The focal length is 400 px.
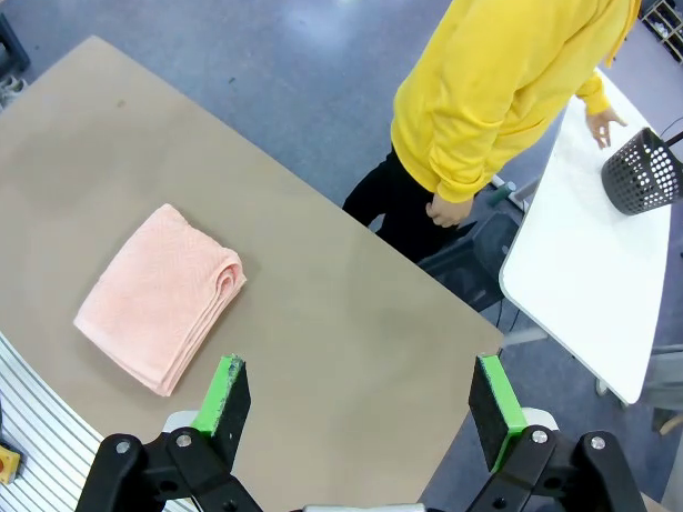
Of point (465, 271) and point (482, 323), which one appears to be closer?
point (482, 323)

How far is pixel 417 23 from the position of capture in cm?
233.6

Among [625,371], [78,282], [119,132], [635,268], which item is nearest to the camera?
[78,282]

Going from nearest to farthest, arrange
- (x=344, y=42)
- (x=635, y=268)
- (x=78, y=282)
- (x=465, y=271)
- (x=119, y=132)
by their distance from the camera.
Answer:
(x=78, y=282)
(x=119, y=132)
(x=635, y=268)
(x=465, y=271)
(x=344, y=42)

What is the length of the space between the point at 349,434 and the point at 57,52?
7.774 ft

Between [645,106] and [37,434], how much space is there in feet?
15.202

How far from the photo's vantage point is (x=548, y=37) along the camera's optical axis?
0.489 meters

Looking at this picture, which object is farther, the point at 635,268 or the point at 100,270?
the point at 635,268

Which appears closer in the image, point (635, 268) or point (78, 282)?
point (78, 282)

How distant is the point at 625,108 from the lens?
1274 millimetres

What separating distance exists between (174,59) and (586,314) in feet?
6.853

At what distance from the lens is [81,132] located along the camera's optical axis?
681 millimetres

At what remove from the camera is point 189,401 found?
602mm

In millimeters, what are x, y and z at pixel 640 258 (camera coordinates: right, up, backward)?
(935, -3, -1018)

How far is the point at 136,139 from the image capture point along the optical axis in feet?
2.324

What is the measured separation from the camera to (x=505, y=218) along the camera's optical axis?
1.455 meters

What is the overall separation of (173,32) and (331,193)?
1296mm

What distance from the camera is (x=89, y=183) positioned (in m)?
0.658

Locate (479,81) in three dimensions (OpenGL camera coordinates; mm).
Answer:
(215, 275, -568)

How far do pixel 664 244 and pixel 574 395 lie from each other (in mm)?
1048

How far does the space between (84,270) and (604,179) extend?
136.5 cm

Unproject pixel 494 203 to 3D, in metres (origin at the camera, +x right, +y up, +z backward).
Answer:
(0.783, 0.269, -1.951)

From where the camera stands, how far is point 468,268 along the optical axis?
140.5cm
